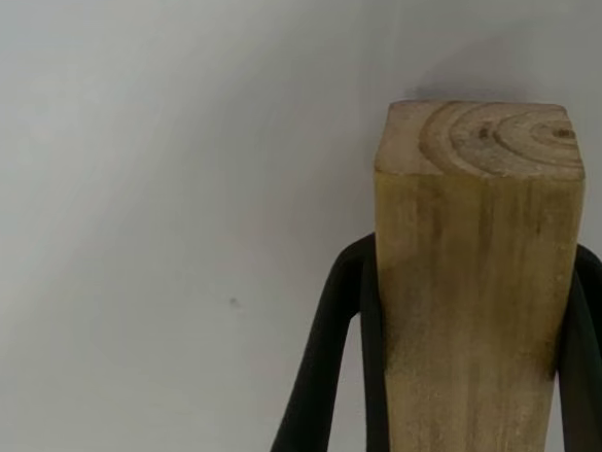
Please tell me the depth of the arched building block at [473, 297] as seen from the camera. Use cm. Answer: Around 10 centimeters
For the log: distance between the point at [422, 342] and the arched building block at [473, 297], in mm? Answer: Around 12 millimeters
